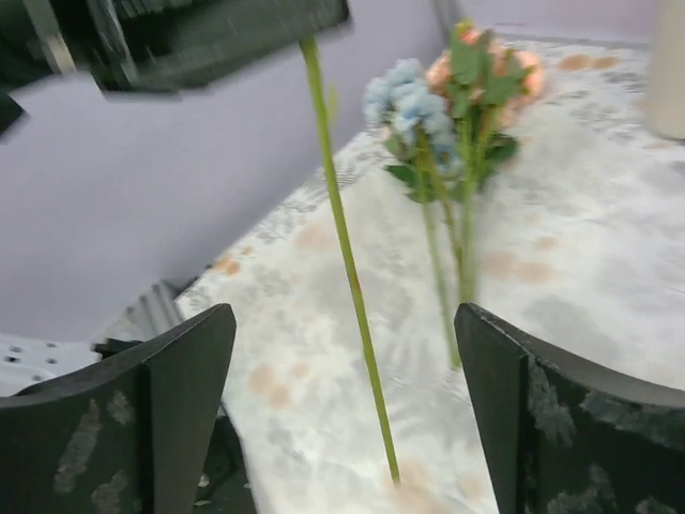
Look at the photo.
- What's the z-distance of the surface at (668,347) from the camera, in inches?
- That's 13.2 in.
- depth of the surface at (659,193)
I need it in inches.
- Roughly 16.4 in.
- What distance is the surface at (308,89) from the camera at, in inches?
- The surface at (308,89) sits about 28.5 in away.
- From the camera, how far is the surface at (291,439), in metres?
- About 0.440 m from the camera.
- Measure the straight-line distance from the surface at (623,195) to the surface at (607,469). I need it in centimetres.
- Roughly 45.7 cm.
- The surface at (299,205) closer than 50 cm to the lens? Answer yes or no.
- no
